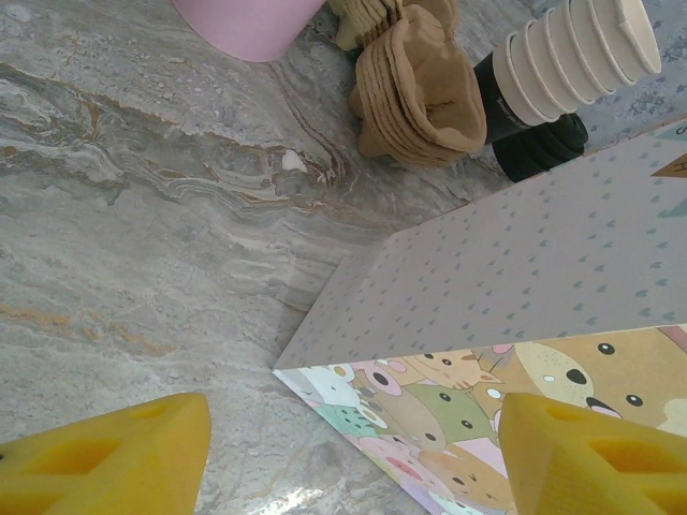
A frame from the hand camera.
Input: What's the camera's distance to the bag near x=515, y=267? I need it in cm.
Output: 16.8
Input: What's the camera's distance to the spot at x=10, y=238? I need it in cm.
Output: 20.4
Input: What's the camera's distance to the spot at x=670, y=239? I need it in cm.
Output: 12.7
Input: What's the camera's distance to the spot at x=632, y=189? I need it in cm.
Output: 15.3
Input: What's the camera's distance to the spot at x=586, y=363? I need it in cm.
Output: 13.5
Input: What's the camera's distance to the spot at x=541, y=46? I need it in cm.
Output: 33.6
